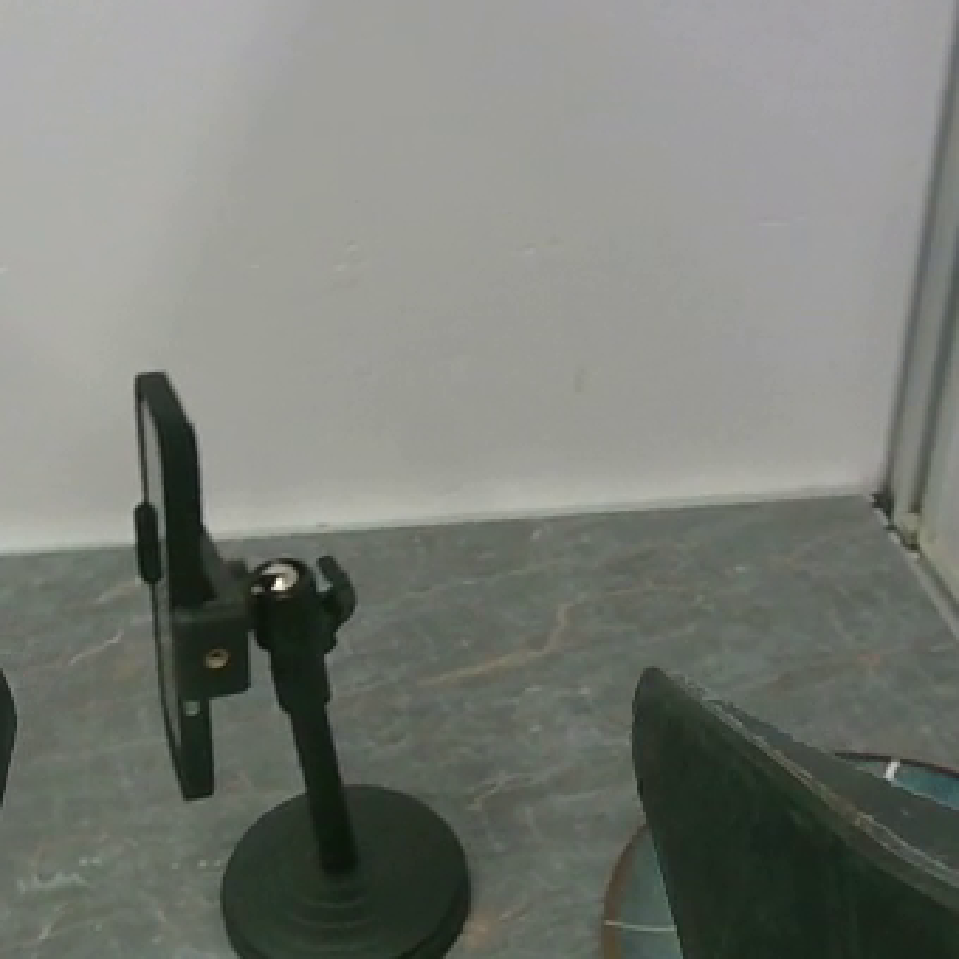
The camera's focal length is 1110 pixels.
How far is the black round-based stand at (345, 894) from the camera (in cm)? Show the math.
True size ~ 10.9 cm
Opposite edges: (224, 894), (469, 894)
Apparent size = 469 - 224 = 245 px
Depth = focal length * true size / apparent size = 1110 * 10.9 / 245 = 49.4 cm
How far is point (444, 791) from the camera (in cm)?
54.8
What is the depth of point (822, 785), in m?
0.101
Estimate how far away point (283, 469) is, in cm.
78.1
